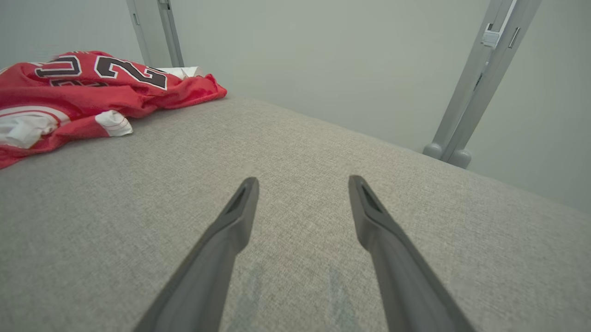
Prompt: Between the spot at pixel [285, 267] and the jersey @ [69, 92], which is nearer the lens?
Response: spot at pixel [285, 267]

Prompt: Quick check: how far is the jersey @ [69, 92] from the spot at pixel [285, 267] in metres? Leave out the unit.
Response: 0.293

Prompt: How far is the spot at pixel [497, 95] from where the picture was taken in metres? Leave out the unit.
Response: 0.426

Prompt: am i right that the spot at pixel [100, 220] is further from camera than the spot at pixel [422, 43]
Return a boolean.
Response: false

